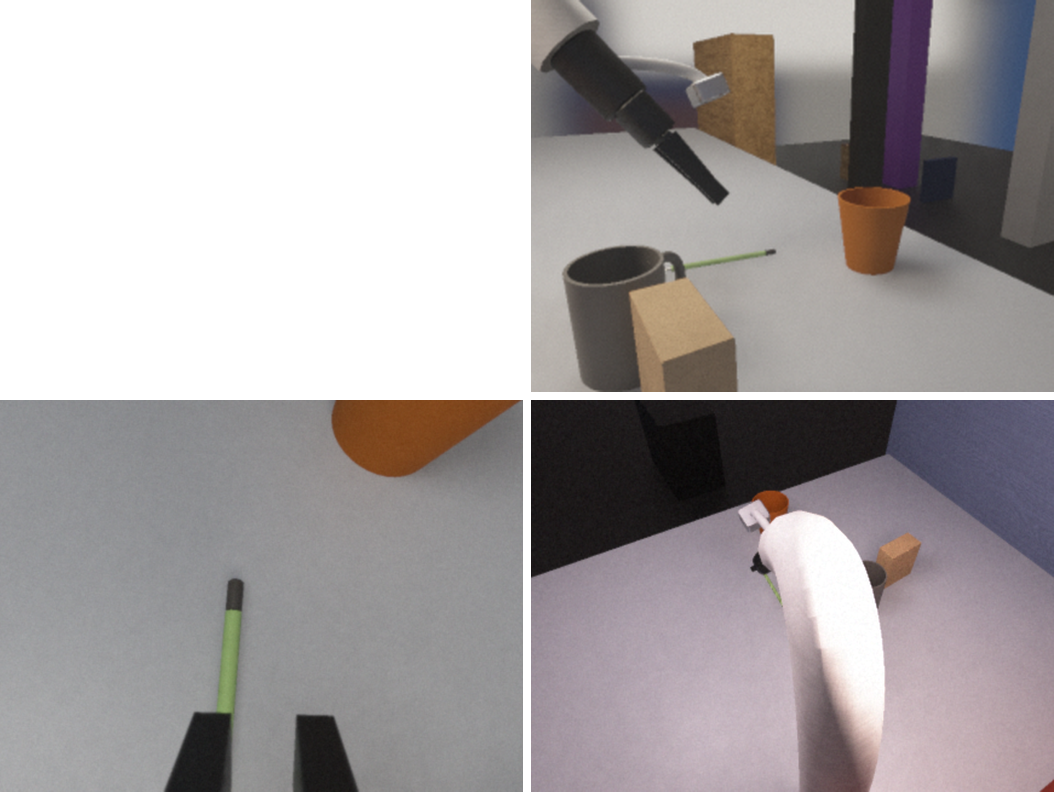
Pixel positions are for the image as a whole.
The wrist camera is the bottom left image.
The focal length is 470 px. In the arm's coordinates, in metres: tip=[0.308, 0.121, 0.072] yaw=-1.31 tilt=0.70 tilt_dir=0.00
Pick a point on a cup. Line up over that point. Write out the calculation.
Cup: pixel (419, 413)
Where the gripper would land if lowered straight down: (220, 744)
Gap right in the image ~ 0.067 m
Gap up in the image ~ 0.126 m
Image right, in the arm's axes = (cos(yaw), sin(yaw)) = (cos(-1.31), sin(-1.31)) = (0.258, -0.966)
Image up, in the arm's axes = (-sin(yaw), cos(yaw)) = (0.966, 0.258)
Move = gap right * image right + gap up * image up = 0.067 * (0.258, -0.966) + 0.126 * (0.966, 0.258) = (0.139, -0.032) m
Goal = tip + move = (0.308, 0.121) + (0.139, -0.032) = (0.447, 0.089) m
Distance to move = sqrt(0.139**2 + (-0.032)**2) = 0.143 m
Lined up to begin with (within 0.02 m)? 0.143 >= 0.02, so no
